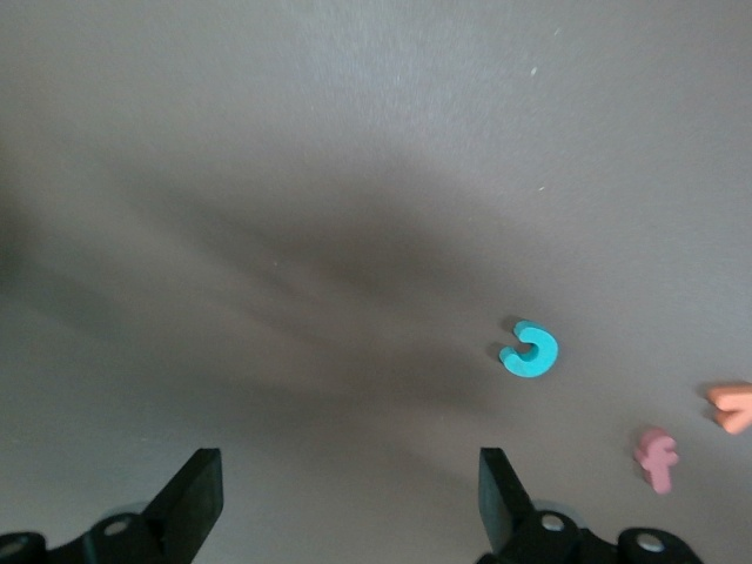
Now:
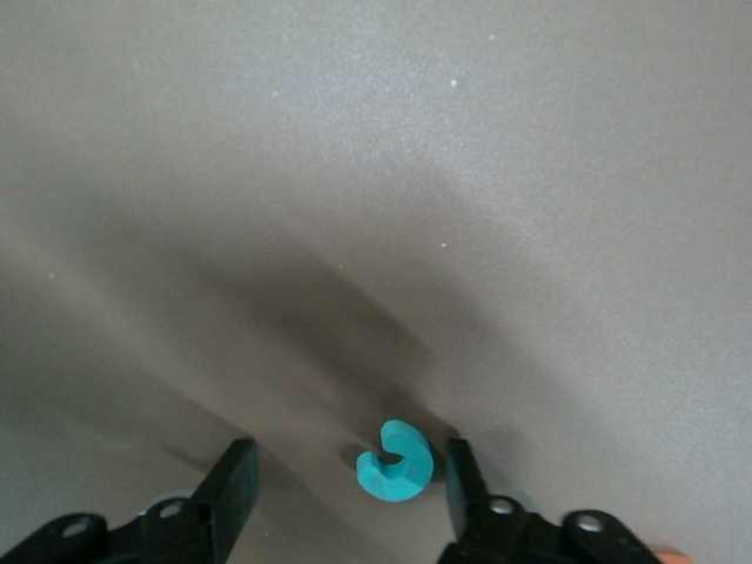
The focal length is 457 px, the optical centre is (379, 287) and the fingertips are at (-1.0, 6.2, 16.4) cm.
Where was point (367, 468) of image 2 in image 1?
[510, 357]
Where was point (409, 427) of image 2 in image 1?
[534, 323]
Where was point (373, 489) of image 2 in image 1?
[516, 370]
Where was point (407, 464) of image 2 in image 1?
[538, 349]
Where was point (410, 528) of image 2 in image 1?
[549, 393]
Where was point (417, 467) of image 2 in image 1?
[547, 349]
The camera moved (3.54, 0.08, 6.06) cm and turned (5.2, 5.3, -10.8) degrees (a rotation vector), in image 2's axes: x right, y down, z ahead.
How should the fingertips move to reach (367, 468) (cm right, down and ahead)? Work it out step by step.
Match in image 1: (510, 357)
Lens distortion: small
Corrected for the turn = (510, 357) rotated by (-5.2, -5.3, 10.8) degrees = (449, 418)
Disparity in x = 449 − 367 = 82 px
Pixels from centre = 449 − 379 = 70 px
Depth = (focal length × move right − pixels from centre × move ahead) / disparity = (457 × 3.54 − 70 × 6.06) / 82 = (1617.78 − 424.2) / 82 = 1193.58 / 82 = 14.6 cm
Right of the camera = (x − centre x) × depth / focal length = (367 − 379) × 14.6 / 457 = -0.4 cm
Down from the camera = (y − centre y) × depth / focal length = (468 − 287) × 14.6 / 457 = 5.8 cm
Offset = (right, down, depth) − fingertips = (-0.4, 5.8, 14.6) − (-1.0, 6.2, 16.4) = (0.6, -0.4, -1.8) cm
Between the fingers? yes
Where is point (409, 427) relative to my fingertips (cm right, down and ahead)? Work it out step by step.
Match in image 1: (534, 323)
Lens distortion: small
Corrected for the turn = (534, 323) rotated by (-5.2, -5.3, 10.8) degrees = (477, 388)
Disparity in x = 477 − 409 = 68 px
Pixels from centre = 477 − 379 = 98 px
Depth = (focal length × move right − pixels from centre × move ahead) / disparity = (457 × 3.54 − 98 × 6.06) / 68 = (1617.78 − 593.88) / 68 = 1023.9 / 68 = 15.1 cm
Right of the camera = (x − centre x) × depth / focal length = (409 − 379) × 15.1 / 457 = 1.0 cm
Down from the camera = (y − centre y) × depth / focal length = (427 − 287) × 15.1 / 457 = 4.6 cm
Offset = (right, down, depth) − fingertips = (1.0, 4.6, 15.1) − (-1.0, 6.2, 16.4) = (2.0, -1.6, -1.3) cm
Between the fingers? maybe
